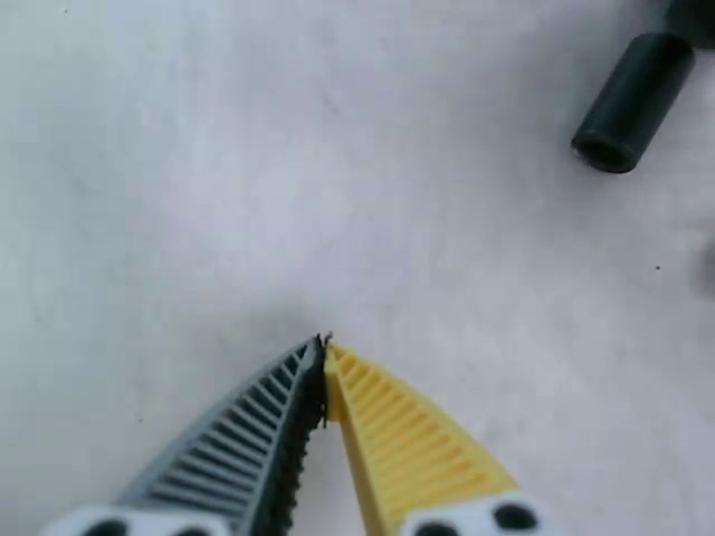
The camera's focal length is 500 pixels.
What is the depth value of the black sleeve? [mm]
130 mm
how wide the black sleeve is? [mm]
17 mm
